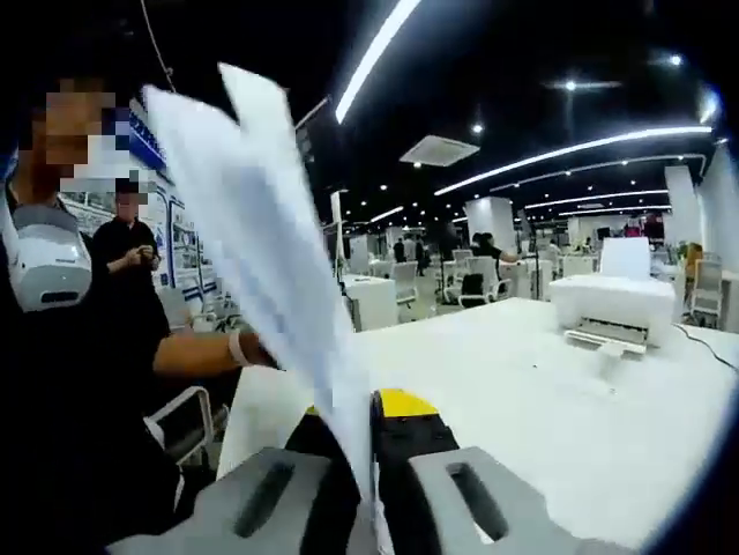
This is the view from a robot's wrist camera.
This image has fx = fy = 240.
**Question:** Which is farther away in this picture, point 188,367 or point 487,289? Reply in plain English.
**Answer:** The farther one is point 487,289.

**Question:** So which is further, point 200,275 or point 216,352? Reply in plain English.
**Answer:** Point 200,275 sits farther back.

**Question:** Does point 398,441 appear deeper in the image than point 486,215? Write 1 for yes and 0 for no.
**Answer:** 0

**Question:** What's the z-distance of point 189,265 from the camera? Reply in plain English.
**Answer:** That's 2.58 metres.

**Question:** How far from point 487,289 is point 200,275? Reply in plain English.
**Answer:** The distance is about 3.72 metres.

